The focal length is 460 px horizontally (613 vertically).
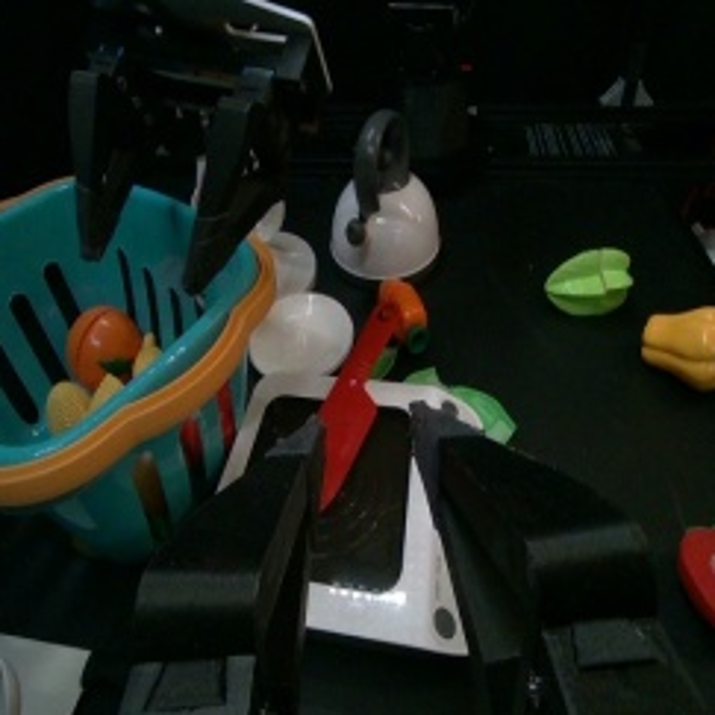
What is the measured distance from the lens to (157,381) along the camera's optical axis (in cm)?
24.7

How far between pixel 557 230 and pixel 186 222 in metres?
0.43

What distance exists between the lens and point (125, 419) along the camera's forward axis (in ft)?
0.77

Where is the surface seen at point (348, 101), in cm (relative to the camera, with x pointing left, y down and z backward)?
(1.5, -33.3, -79.5)

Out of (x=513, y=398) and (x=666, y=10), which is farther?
(x=666, y=10)

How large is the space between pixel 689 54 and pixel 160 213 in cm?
77.9

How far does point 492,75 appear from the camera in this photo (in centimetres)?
75.4

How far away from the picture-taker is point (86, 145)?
0.779 ft

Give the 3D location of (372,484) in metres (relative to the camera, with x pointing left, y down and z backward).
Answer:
(-0.010, 0.063, -0.306)

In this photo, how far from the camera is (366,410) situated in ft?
1.10

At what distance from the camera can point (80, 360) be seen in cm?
36.3

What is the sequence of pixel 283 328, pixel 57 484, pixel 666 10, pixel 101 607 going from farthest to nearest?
1. pixel 666 10
2. pixel 283 328
3. pixel 101 607
4. pixel 57 484

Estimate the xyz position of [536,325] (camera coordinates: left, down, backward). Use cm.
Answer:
(-18.1, -2.5, -46.4)

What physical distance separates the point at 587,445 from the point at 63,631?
403mm

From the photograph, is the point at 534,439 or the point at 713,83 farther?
the point at 713,83

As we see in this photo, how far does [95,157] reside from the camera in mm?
240

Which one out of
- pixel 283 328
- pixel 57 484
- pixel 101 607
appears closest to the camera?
pixel 57 484

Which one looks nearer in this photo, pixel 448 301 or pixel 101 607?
pixel 101 607

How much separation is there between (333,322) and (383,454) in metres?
0.17

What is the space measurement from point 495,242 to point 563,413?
21.5cm

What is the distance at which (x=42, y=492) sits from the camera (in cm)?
22.1

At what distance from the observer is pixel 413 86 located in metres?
0.60

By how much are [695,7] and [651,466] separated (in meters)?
0.60
